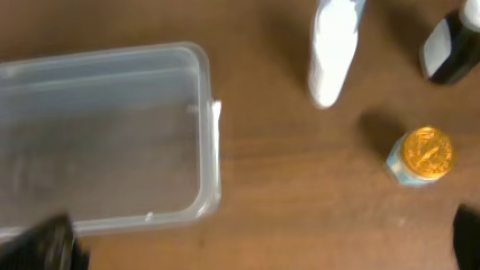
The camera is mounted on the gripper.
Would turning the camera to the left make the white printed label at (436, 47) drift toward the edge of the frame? yes
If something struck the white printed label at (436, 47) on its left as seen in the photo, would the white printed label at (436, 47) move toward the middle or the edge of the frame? the edge
